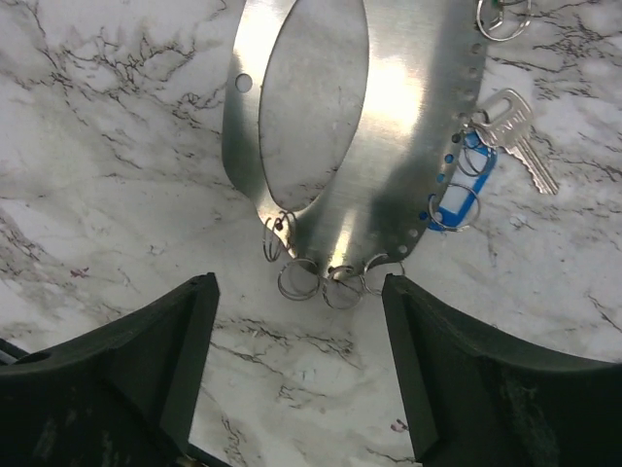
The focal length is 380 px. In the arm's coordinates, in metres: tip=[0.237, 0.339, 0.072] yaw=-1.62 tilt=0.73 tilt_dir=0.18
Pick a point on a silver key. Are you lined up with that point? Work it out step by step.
Silver key: at (506, 131)
Spot straight below the gripper: (324, 257)
Error right in the image: about 0.085 m
Error up in the image: about 0.061 m
Image right, in the arm's axes = (cos(yaw), sin(yaw)) = (cos(-1.62), sin(-1.62)) = (-0.049, -0.999)
Image up, in the arm's axes = (-sin(yaw), cos(yaw)) = (0.999, -0.049)
Move = error right * image right + error up * image up = 0.085 * (-0.049, -0.999) + 0.061 * (0.999, -0.049) = (0.057, -0.088) m
Goal = tip + move = (0.237, 0.339) + (0.057, -0.088) = (0.294, 0.251) m
Distance to move = sqrt(0.057^2 + (-0.088)^2) = 0.105 m
Lined up (within 0.02 m)? 0.105 >= 0.02, so no
